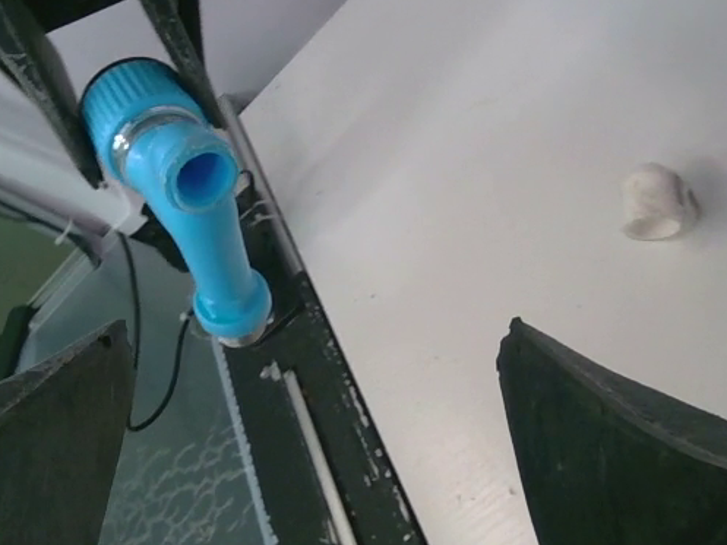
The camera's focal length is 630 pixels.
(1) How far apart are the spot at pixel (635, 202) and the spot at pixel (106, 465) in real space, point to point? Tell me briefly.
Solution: That's roughly 33.9 centimetres.
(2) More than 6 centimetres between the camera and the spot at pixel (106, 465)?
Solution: Yes.
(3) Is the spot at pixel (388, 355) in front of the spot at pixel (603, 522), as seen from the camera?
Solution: No.
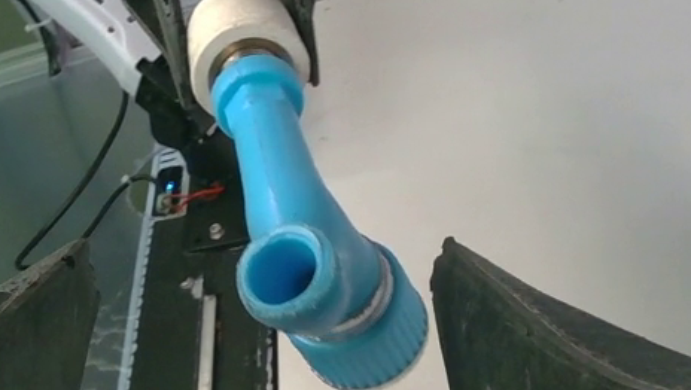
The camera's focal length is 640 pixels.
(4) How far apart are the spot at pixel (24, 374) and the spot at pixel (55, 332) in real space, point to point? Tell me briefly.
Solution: That's roughly 1.5 centimetres.
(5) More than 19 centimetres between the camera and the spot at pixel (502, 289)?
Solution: No.
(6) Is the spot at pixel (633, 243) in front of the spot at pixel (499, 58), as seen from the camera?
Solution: Yes.
